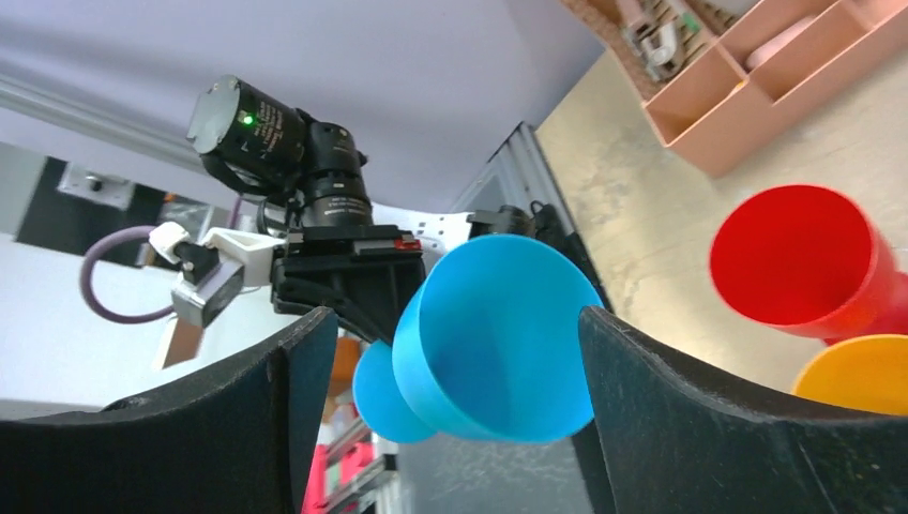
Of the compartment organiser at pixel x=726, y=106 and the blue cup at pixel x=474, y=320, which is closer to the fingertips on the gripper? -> The blue cup
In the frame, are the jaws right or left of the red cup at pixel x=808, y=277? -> Left
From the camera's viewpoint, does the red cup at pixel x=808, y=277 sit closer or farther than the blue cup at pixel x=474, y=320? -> Farther
